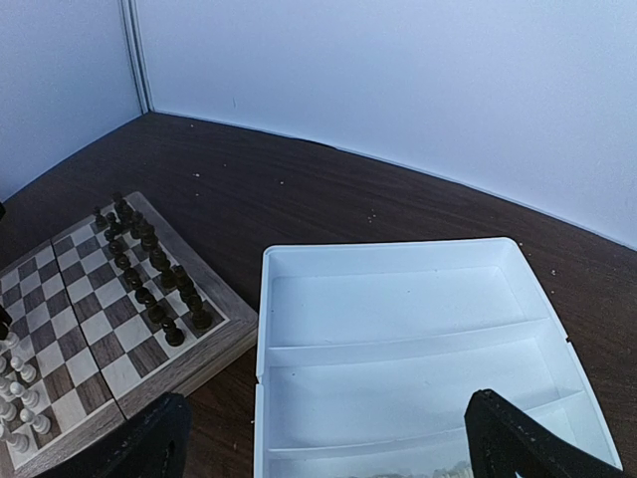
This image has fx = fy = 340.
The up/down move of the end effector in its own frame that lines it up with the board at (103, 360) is 104 mm down.
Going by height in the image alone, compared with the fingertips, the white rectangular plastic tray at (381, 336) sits higher.
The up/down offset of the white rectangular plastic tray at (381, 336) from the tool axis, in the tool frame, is 112 mm down.
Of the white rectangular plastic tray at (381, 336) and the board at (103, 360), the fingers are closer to the white rectangular plastic tray.
